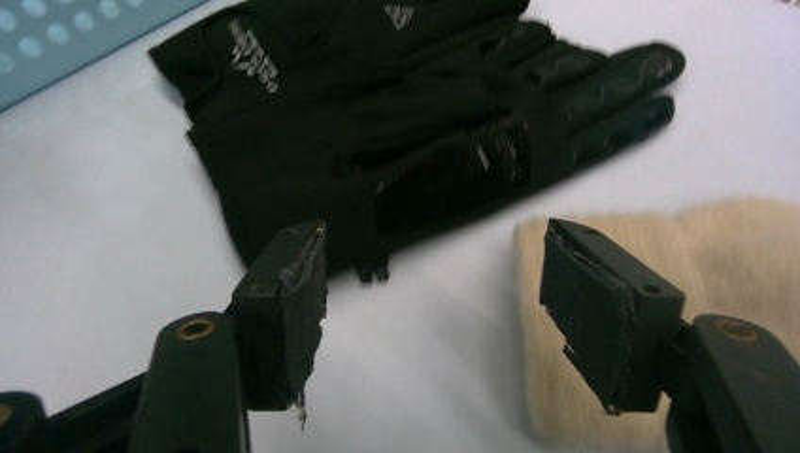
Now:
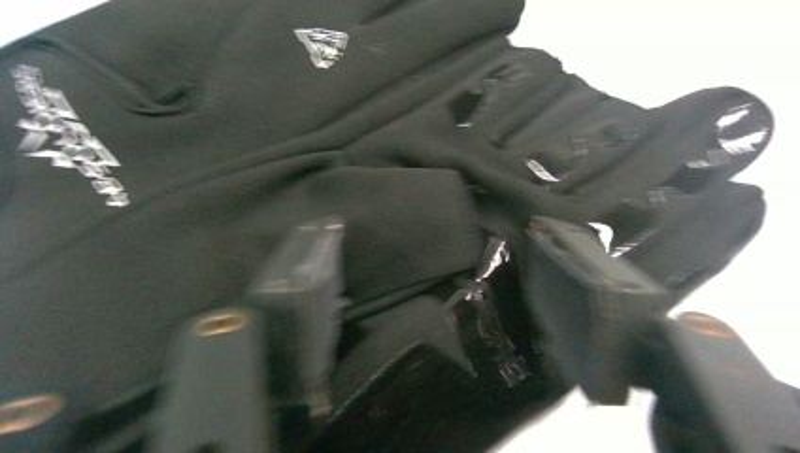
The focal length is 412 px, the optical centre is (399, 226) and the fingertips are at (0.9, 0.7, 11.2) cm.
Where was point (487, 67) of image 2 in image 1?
[501, 30]
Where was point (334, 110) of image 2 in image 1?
[406, 49]
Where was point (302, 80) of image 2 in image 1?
[387, 33]
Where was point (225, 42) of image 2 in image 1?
[343, 10]
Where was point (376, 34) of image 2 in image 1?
[433, 10]
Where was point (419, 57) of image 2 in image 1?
[459, 23]
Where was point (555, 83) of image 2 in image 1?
[545, 39]
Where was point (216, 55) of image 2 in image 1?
[337, 18]
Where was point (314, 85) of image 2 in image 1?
[394, 36]
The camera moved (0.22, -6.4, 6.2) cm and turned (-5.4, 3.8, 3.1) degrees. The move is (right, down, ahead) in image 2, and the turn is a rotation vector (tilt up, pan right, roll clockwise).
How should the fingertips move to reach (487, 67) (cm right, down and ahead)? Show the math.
Match in image 1: (501, 30)
Lens distortion: small
With the camera's turn undone = (501, 30) rotated by (5.4, -3.8, -3.1) degrees = (465, -22)
Disparity in y = -22 - 67 = -89 px
Pixels from centre = -22 - 226 = -248 px
Depth = (focal length × move down - pixels from centre × move ahead) / disparity = (412 × (-6.4) - (-248) × 6.2) / (-89) = (-2636.8 - (-1537.6)) / (-89) = -1099.2 / (-89) = 12.4 cm
Right of the camera = (x - centre x) × depth / focal length = (487 - 399) × 12.4 / 412 = 2.6 cm
Down from the camera = (y - centre y) × depth / focal length = (67 - 226) × 12.4 / 412 = -4.8 cm
From the fingertips = (right, down, depth) - fingertips = (2.6, -4.8, 12.4) - (0.9, 0.7, 11.2) = (1.7, -5.5, 1.2) cm
Would closing now pinch that exact spot? no
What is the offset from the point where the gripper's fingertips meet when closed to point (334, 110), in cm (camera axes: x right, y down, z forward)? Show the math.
Match in image 1: (406, 49)
Lens distortion: small
With the camera's turn undone = (406, 49) rotated by (5.4, -3.8, -3.1) degrees = (367, 1)
Disparity in y = 1 - 110 = -109 px
Pixels from centre = 1 - 226 = -225 px
Depth = (focal length × move down - pixels from centre × move ahead) / disparity = (412 × (-6.4) - (-225) × 6.2) / (-109) = (-2636.8 - (-1395)) / (-109) = -1241.8 / (-109) = 11.4 cm
Right of the camera = (x - centre x) × depth / focal length = (334 - 399) × 11.4 / 412 = -1.8 cm
Down from the camera = (y - centre y) × depth / focal length = (110 - 226) × 11.4 / 412 = -3.2 cm
From the fingertips = (right, down, depth) - fingertips = (-1.8, -3.2, 11.4) - (0.9, 0.7, 11.2) = (-2.7, -3.9, 0.2) cm
Would closing now pinch that exact spot? no
